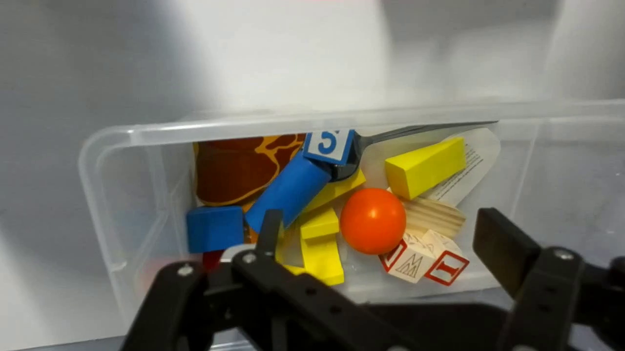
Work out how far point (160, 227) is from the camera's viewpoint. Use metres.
0.201 m from the camera.
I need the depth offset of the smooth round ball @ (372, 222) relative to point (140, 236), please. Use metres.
The gap is 0.083 m.
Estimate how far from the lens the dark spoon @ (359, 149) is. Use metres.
Close to 0.257 m.
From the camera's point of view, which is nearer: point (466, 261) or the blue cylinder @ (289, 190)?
The blue cylinder @ (289, 190) is in front.
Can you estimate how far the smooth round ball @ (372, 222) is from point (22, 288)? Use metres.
~0.288 m
